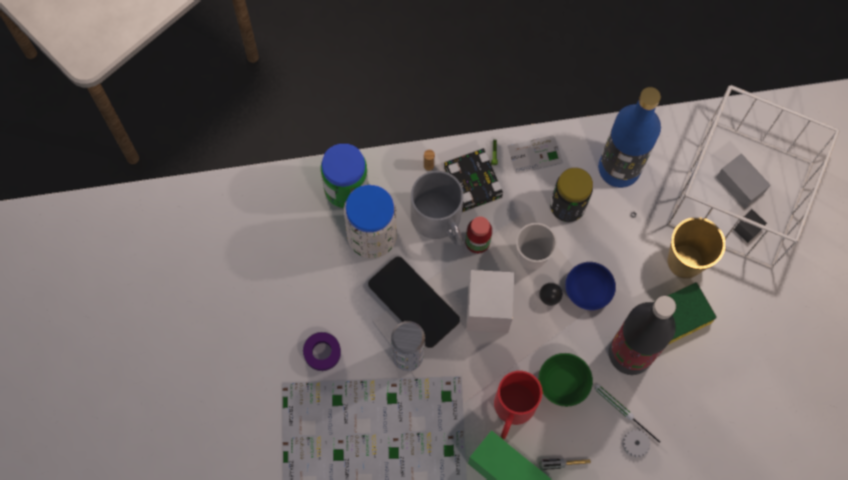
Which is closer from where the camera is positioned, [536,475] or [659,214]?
[536,475]

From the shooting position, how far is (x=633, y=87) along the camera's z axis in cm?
313.3

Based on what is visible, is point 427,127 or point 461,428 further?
point 427,127

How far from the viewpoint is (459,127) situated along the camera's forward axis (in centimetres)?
309.5

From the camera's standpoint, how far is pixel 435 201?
88.28 inches

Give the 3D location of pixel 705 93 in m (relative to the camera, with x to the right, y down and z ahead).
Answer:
(0.680, -0.354, 3.131)

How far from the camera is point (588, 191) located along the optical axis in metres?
2.135

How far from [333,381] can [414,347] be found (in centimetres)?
19.1

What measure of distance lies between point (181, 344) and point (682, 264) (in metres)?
0.840

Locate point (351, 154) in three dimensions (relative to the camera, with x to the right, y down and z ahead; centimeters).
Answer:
(-12.0, -14.1, 214.4)

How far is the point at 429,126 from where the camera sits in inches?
121.83

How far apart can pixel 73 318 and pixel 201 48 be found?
1.146m

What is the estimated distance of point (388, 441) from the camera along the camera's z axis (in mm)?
2115

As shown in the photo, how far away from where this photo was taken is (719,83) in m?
3.139

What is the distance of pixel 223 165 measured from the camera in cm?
305.7

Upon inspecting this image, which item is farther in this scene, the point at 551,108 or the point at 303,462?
the point at 551,108

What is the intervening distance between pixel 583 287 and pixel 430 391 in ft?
1.034
